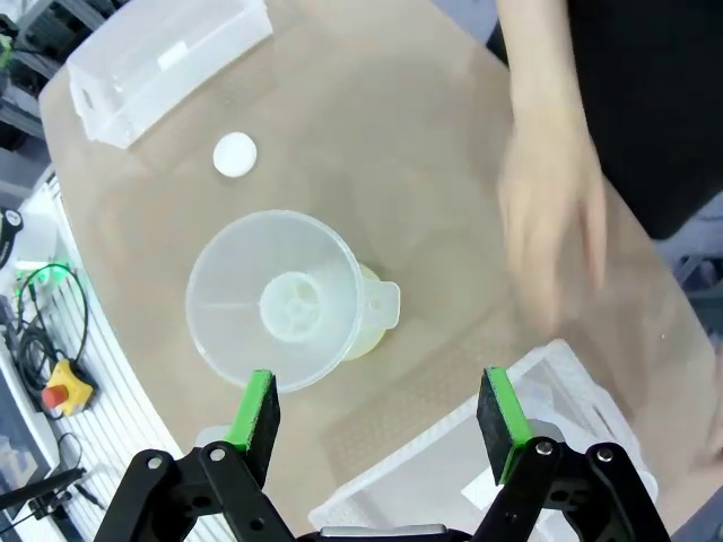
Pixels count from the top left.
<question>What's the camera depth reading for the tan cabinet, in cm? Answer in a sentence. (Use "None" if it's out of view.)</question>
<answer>None</answer>
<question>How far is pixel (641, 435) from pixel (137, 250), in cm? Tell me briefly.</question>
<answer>roughly 65.6 cm</answer>
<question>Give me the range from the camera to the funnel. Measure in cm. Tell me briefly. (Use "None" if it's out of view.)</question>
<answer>Around 26.9 cm.</answer>
